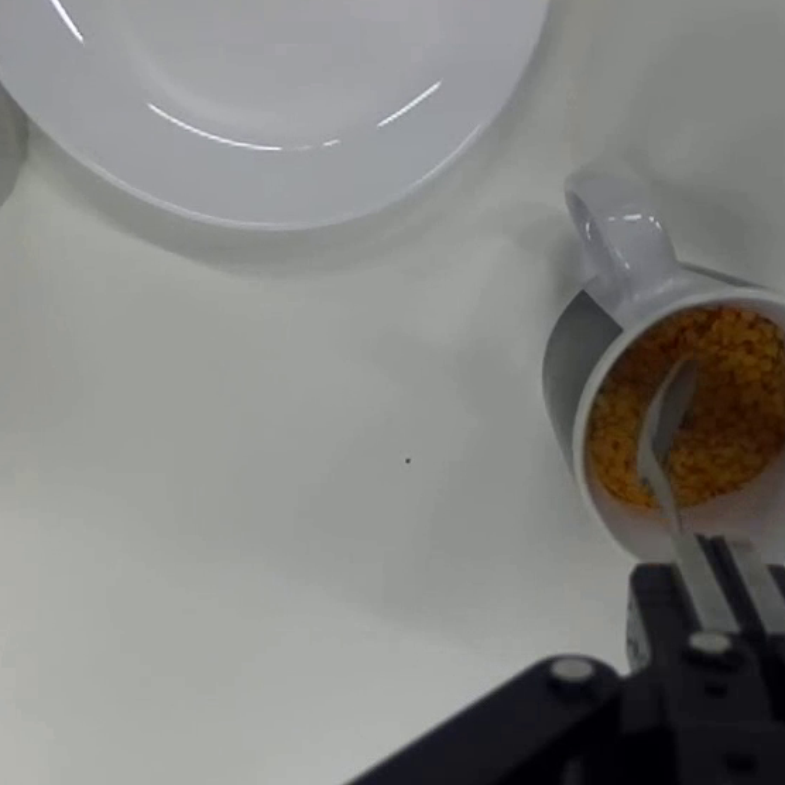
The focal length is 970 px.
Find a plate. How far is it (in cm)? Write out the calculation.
Pixel: (268, 98)
Opposite edges: (19, 103), (506, 103)
Apparent size = 506 - 19 = 487 px
Physical size ≈ 15.7 cm
Depth = focal length * physical size / apparent size = 970 * 15.7 / 487 = 31.3 cm
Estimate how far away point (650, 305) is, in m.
0.265
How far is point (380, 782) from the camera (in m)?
0.099
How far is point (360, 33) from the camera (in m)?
0.323
